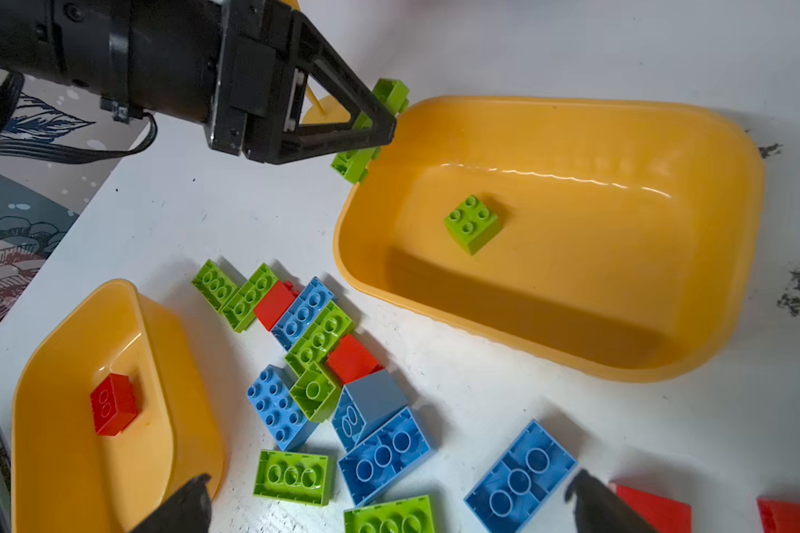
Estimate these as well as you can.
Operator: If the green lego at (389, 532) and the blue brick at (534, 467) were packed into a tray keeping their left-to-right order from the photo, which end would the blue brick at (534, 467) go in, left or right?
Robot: right
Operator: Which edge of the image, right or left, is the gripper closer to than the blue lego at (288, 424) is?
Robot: right
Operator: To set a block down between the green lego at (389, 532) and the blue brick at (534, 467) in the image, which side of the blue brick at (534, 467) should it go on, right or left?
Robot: left
